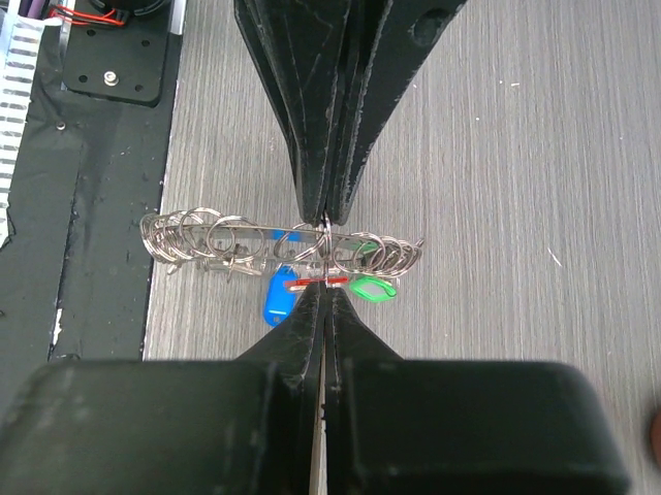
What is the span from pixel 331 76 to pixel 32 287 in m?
0.295

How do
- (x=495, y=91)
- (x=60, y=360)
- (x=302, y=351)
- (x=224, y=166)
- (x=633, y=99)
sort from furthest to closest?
(x=633, y=99) > (x=495, y=91) > (x=224, y=166) > (x=60, y=360) > (x=302, y=351)

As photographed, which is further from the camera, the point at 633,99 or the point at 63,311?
the point at 633,99

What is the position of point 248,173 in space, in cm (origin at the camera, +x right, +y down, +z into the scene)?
(-7.0, -6.2, 34.0)

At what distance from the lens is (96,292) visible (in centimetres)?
29.7

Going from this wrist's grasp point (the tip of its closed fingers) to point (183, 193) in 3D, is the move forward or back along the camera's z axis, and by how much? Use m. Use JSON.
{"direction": "forward", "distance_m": 0.175}

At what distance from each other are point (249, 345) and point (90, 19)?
0.286 metres

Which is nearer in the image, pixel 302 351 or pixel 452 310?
pixel 302 351

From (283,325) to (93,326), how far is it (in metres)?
0.252

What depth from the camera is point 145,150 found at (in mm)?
322

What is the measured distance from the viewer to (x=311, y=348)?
0.286 ft

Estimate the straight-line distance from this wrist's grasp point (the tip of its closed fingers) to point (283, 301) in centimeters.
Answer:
16.7

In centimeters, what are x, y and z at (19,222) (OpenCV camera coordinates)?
(-22.7, -1.8, 29.0)

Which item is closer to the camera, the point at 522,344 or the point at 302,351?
the point at 302,351

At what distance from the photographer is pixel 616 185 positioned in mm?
437

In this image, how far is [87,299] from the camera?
0.294 meters

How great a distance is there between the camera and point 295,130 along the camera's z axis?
108 mm

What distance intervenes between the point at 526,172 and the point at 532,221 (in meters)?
0.051

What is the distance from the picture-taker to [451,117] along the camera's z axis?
0.397 meters

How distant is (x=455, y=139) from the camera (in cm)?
39.4

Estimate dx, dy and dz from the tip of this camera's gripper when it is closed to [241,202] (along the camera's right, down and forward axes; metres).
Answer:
(-0.072, -0.055, 0.185)

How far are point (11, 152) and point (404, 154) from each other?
0.316 meters

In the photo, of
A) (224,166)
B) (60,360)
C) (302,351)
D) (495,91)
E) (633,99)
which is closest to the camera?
(302,351)

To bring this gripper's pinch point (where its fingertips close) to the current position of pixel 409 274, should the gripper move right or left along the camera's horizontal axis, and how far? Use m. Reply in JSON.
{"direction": "right", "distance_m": 0.071}

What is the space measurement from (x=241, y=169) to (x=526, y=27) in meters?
0.354

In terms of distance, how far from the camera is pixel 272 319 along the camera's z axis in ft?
1.034

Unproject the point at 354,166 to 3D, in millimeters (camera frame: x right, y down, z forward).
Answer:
(7, -24, 122)
